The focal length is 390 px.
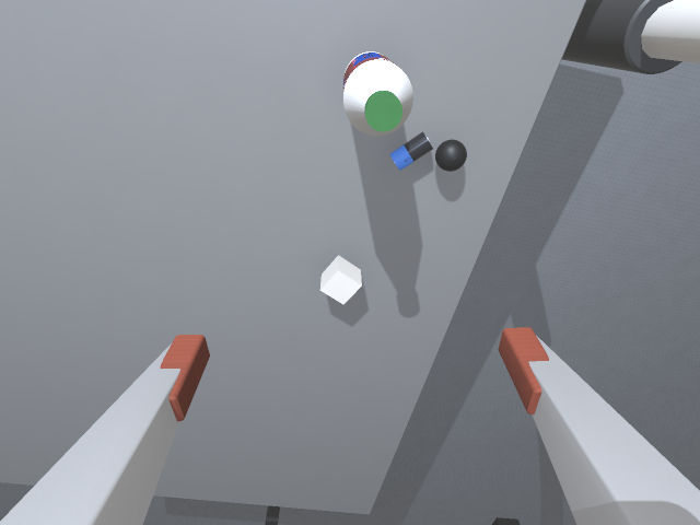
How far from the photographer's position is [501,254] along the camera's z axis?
60.57 inches

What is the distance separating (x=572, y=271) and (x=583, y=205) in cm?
29.2

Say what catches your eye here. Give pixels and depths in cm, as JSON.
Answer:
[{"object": "bottle", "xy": [381, 103], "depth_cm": 31.2}, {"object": "battery", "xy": [411, 151], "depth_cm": 50.0}, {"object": "ball", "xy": [451, 155], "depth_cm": 49.0}, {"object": "block", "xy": [340, 280], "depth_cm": 57.8}]

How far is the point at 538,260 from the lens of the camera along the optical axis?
1557 millimetres

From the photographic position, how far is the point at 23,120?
49.8 cm

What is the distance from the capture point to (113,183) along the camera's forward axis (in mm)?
542

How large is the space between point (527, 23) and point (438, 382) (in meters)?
1.702

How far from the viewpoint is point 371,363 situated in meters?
0.728

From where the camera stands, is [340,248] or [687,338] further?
[687,338]

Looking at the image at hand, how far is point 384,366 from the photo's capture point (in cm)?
73.3

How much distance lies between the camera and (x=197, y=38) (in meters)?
0.454

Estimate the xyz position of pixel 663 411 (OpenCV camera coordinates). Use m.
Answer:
(1.627, 0.775, 2.048)

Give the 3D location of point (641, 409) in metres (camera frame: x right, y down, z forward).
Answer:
(1.504, 0.759, 2.036)

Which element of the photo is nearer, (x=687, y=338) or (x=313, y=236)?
(x=313, y=236)

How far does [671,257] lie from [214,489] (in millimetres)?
1795

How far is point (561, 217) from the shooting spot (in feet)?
4.787

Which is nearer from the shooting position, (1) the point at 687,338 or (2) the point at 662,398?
(1) the point at 687,338

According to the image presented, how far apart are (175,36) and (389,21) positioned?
0.807 ft
